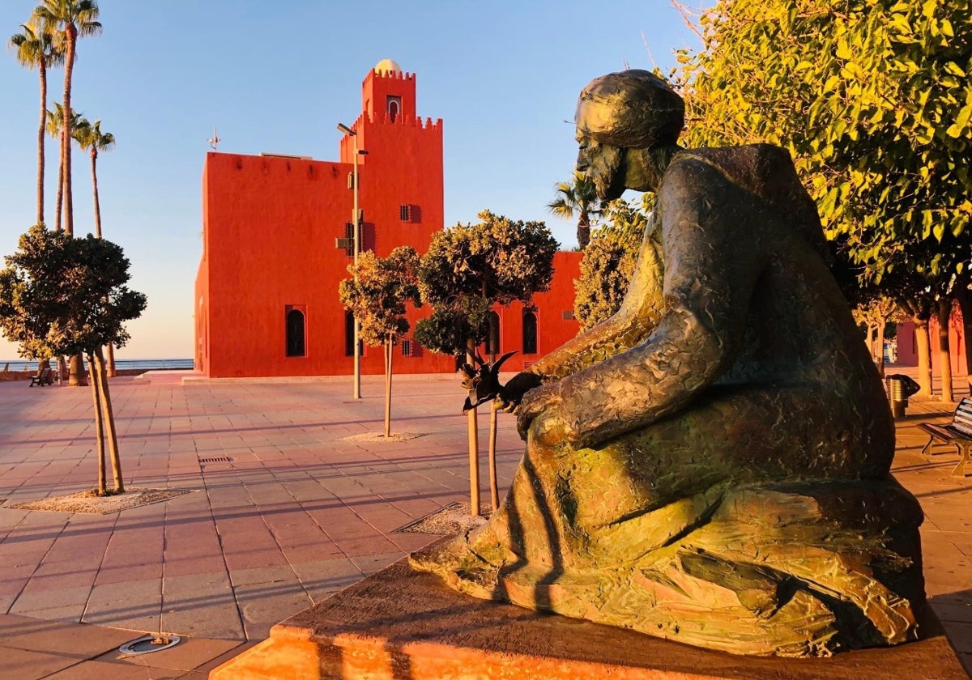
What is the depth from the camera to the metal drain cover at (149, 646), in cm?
381.7
